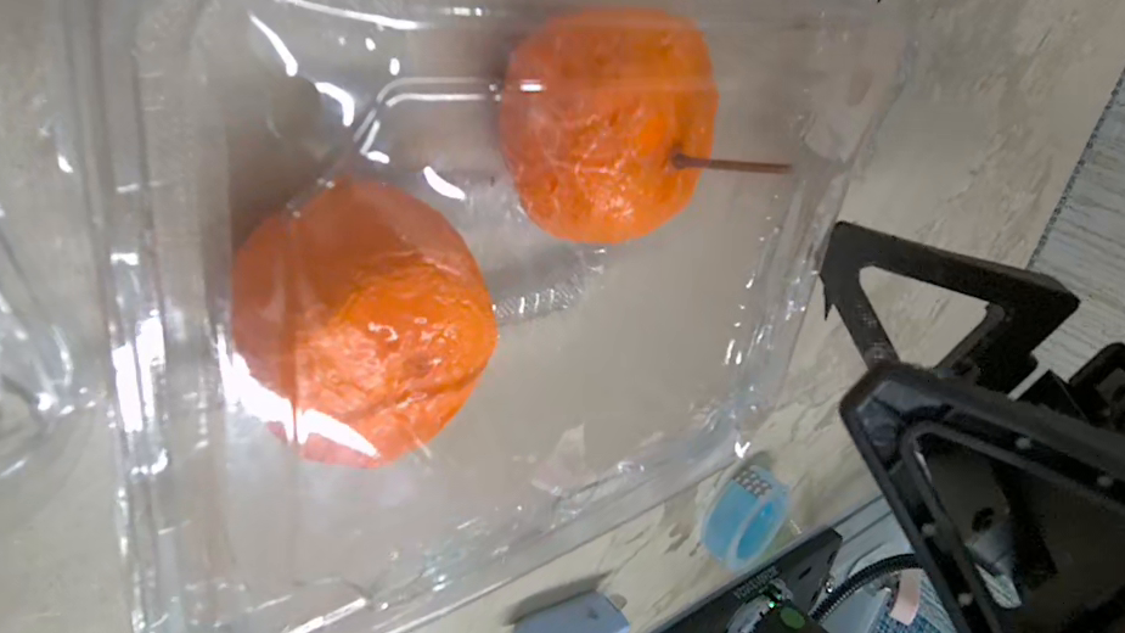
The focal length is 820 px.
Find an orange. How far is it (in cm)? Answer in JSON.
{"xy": [366, 330], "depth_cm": 16.1}
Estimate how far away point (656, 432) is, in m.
0.336
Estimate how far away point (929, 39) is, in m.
0.340
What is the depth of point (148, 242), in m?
0.167
